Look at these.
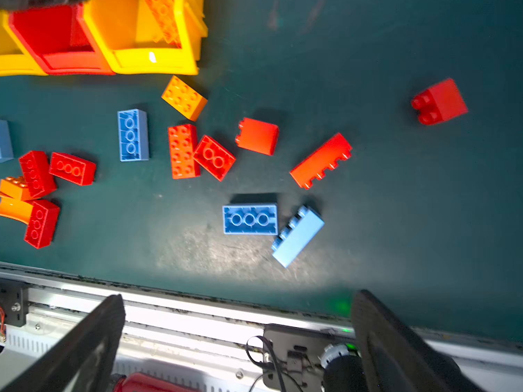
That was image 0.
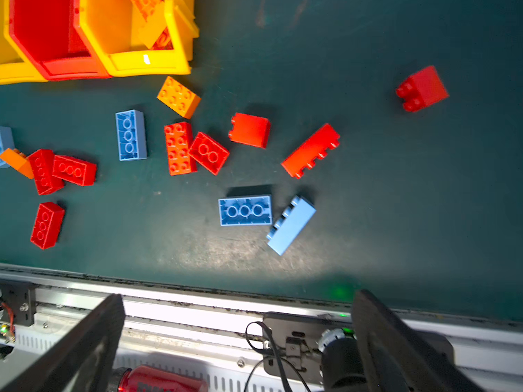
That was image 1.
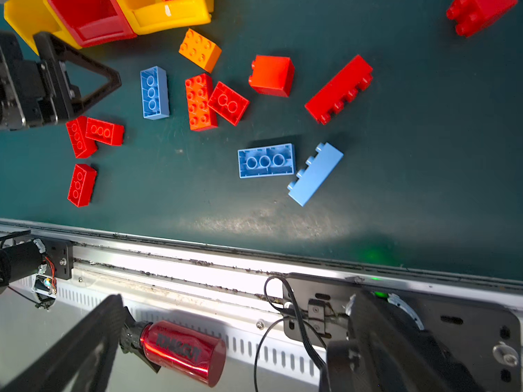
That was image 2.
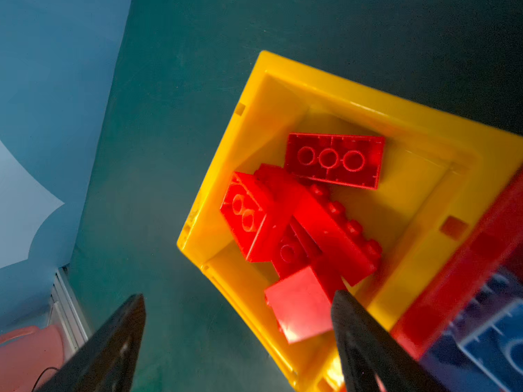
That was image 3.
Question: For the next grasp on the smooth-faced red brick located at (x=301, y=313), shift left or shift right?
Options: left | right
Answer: right

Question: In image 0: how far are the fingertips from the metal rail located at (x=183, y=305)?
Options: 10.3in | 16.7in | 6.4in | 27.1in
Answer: 10.3in

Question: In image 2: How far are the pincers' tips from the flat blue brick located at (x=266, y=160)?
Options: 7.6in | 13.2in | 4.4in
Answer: 7.6in

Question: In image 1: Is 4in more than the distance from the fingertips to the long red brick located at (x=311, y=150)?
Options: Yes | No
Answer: No

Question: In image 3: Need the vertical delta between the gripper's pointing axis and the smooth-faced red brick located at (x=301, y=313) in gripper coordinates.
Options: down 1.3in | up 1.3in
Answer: down 1.3in

